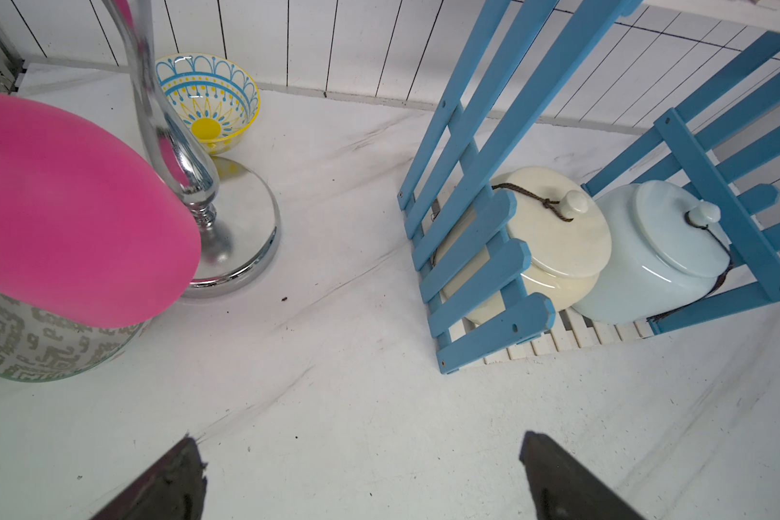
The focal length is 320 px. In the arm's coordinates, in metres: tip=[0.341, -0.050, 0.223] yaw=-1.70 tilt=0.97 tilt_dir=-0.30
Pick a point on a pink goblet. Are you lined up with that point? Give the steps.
Pink goblet: pixel (28, 200)
Where the gripper would land if it went straight down: (298, 445)
Offset right in the picture ~ -0.114 m
Offset up in the picture ~ 0.071 m
Picture right, in the arm's axes = (cos(yaw), sin(yaw)) = (cos(-1.70), sin(-1.70)) = (-0.129, -0.992)
Picture up, in the arm's axes = (-sin(yaw), cos(yaw)) = (0.992, -0.129)
Move = offset right * picture right + offset up * picture up = -0.114 * (-0.129, -0.992) + 0.071 * (0.992, -0.129) = (0.085, 0.104) m
Target = tip + move = (0.341, -0.050) + (0.085, 0.104) = (0.426, 0.054) m
Distance to move = sqrt(0.085**2 + 0.104**2) = 0.134 m
Lined up (within 0.02 m)? 0.134 >= 0.02, so no
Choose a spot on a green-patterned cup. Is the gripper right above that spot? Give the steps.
Green-patterned cup: pixel (28, 334)
Where the gripper would land if it went straight down: (298, 445)
Offset right in the picture ~ -0.208 m
Offset up in the picture ~ 0.069 m
Picture right, in the arm's axes = (cos(yaw), sin(yaw)) = (cos(-1.70), sin(-1.70)) = (-0.129, -0.992)
Picture up, in the arm's axes = (-sin(yaw), cos(yaw)) = (0.992, -0.129)
Move = offset right * picture right + offset up * picture up = -0.208 * (-0.129, -0.992) + 0.069 * (0.992, -0.129) = (0.095, 0.197) m
Target = tip + move = (0.341, -0.050) + (0.095, 0.197) = (0.436, 0.147) m
Distance to move = sqrt(0.095**2 + 0.197**2) = 0.219 m
Lined up (within 0.02 m)? 0.219 >= 0.02, so no
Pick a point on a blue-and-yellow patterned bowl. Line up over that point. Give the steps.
Blue-and-yellow patterned bowl: pixel (205, 99)
Where the gripper would land if it went straight down: (298, 445)
Offset right in the picture ~ -0.135 m
Offset up in the picture ~ 0.335 m
Picture right, in the arm's axes = (cos(yaw), sin(yaw)) = (cos(-1.70), sin(-1.70)) = (-0.129, -0.992)
Picture up, in the arm's axes = (-sin(yaw), cos(yaw)) = (0.992, -0.129)
Move = offset right * picture right + offset up * picture up = -0.135 * (-0.129, -0.992) + 0.335 * (0.992, -0.129) = (0.350, 0.091) m
Target = tip + move = (0.341, -0.050) + (0.350, 0.091) = (0.691, 0.041) m
Distance to move = sqrt(0.350**2 + 0.091**2) = 0.362 m
Lined up before the move (within 0.02 m)? 0.362 >= 0.02, so no
